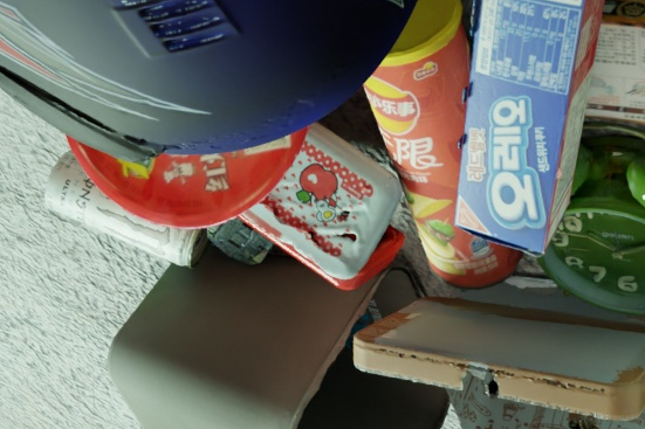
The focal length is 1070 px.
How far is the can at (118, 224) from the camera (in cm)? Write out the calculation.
Endpoints: (48, 175), (193, 262)
Physical size: about 14.8 cm
Size in pixels = sqrt((193 - 48)^2 + (262 - 175)^2) = 169 px
Distance from the camera = focal length * physical size / size in pixels = 1070 * 14.8 / 169 = 93.7 cm
